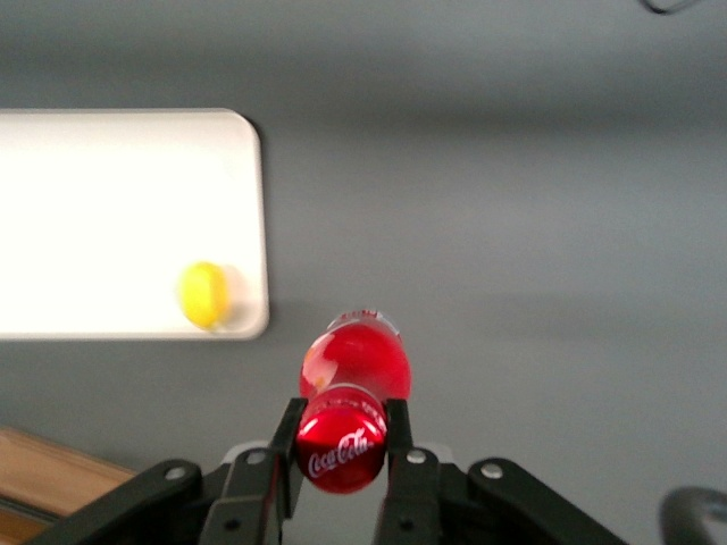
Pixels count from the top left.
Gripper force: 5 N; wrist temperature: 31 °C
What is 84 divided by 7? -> 84 divided by 7 is 12.
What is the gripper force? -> The gripper force is 5 N.
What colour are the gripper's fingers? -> Black
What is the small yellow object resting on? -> The small yellow object is on the pale tray.
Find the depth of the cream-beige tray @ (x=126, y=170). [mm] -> about 504 millimeters
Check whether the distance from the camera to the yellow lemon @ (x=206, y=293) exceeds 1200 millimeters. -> no
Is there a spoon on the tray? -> No, there isn't.
